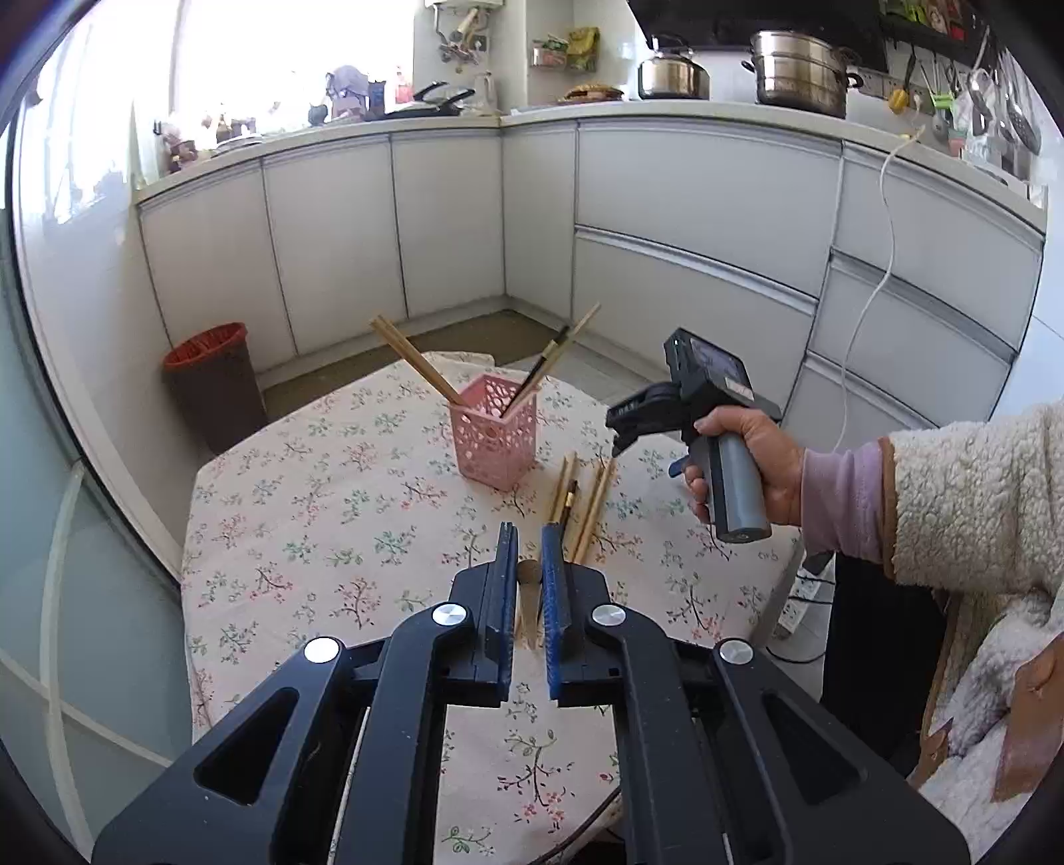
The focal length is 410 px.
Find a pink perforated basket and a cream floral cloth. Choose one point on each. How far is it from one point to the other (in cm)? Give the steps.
Pink perforated basket: pixel (493, 452), depth ≈ 41.8 cm
Cream floral cloth: pixel (341, 521), depth ≈ 40.7 cm
Difference in the image plane ≈ 18.5 cm
Depth difference = 41.8 - 40.7 = 1.1 cm
Total distance = sqrt(difference in the image plane^2 + depth difference^2) = sqrt(18.5^2 + 1.1^2) = 18.5 cm
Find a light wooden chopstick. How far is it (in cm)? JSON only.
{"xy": [382, 325], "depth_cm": 34.1}
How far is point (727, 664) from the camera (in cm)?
5.4
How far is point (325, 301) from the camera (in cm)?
110.3
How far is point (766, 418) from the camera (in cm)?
26.8
